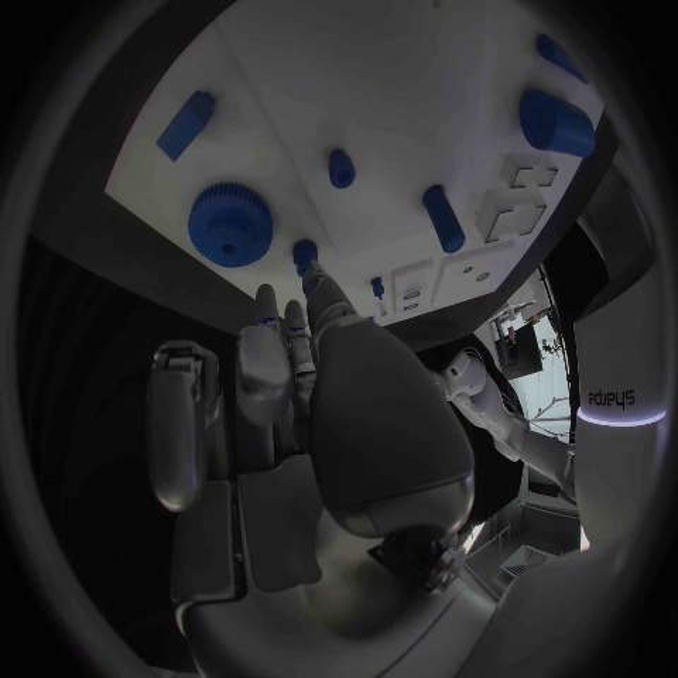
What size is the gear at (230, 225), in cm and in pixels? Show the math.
Real size ≈ 5.2 cm
Edge pixels: (230, 182), (230, 267)
Size in pixels = 267 - 182 = 85 px
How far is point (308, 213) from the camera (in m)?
0.129
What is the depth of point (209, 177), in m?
0.085
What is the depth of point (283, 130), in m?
0.067
